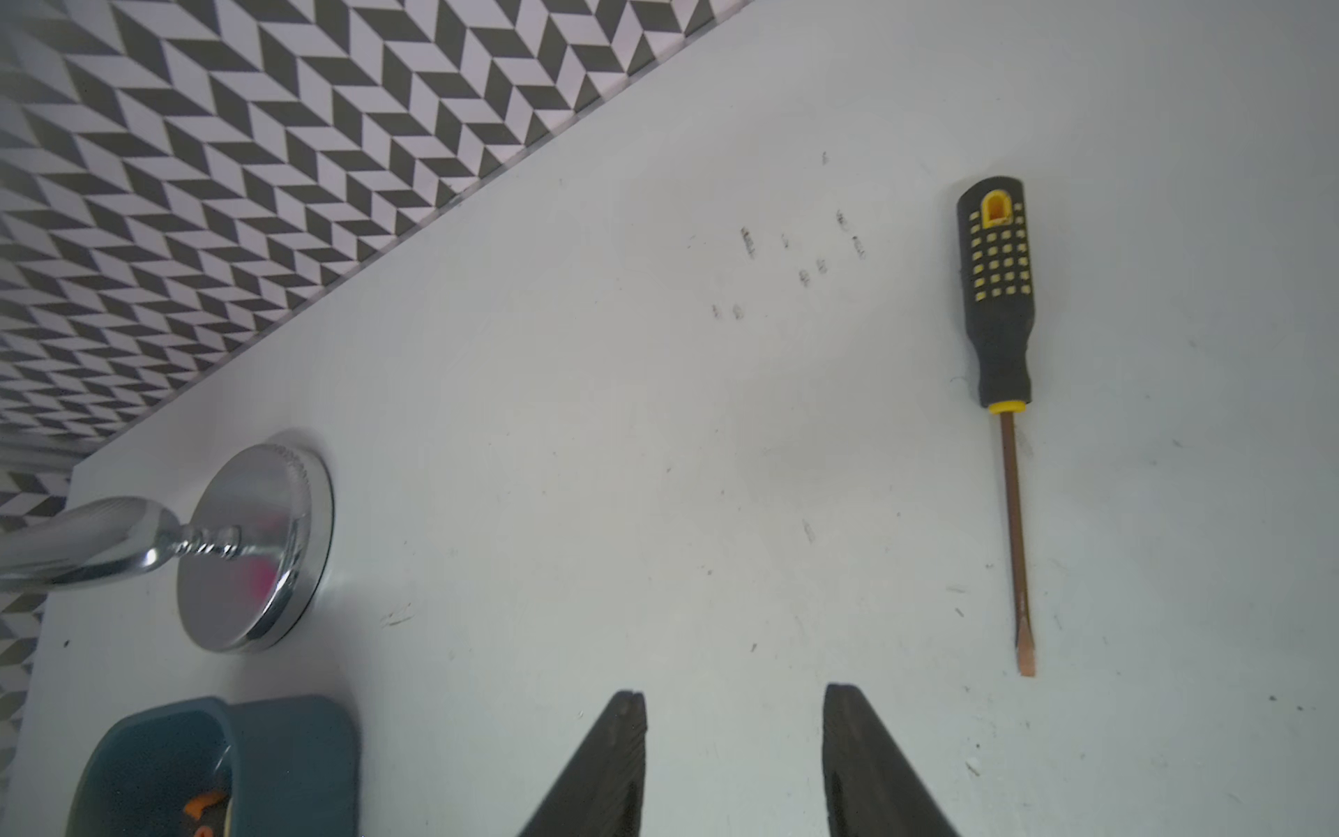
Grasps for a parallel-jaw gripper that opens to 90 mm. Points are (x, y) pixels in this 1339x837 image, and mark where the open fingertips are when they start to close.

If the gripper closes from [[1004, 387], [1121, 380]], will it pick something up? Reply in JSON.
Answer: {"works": false, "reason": "finger_hits_object"}

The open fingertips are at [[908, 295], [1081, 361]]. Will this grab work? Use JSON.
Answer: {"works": true}

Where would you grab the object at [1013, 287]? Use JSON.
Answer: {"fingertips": [[941, 370], [1059, 361]]}

